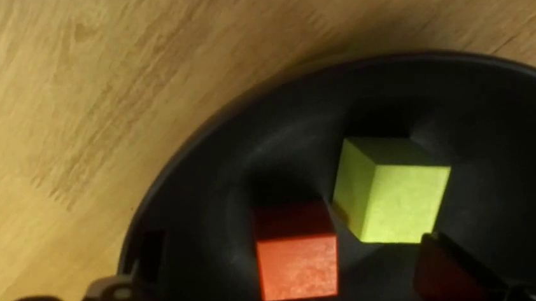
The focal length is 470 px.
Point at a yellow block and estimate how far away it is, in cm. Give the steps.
Pixel: (405, 205)
Endpoints: (379, 242), (400, 139)
Size in the image = √((400 − 379)² + (242 − 139)²) = 105 px
Real size ≈ 4.2 cm
Depth = focal length × real size ÷ size in the image = 470 × 4.2 ÷ 105 = 18.8 cm
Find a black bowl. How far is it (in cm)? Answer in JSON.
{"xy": [526, 123], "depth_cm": 16.6}
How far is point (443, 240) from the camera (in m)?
0.15
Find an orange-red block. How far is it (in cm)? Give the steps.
Pixel: (299, 269)
Endpoints: (292, 205), (301, 299)
Size in the image = √((301 − 292)² + (299 − 205)²) = 94 px
Real size ≈ 3.9 cm
Depth = focal length × real size ÷ size in the image = 470 × 3.9 ÷ 94 = 19.5 cm
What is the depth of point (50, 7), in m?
0.17
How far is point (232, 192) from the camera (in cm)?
20.2
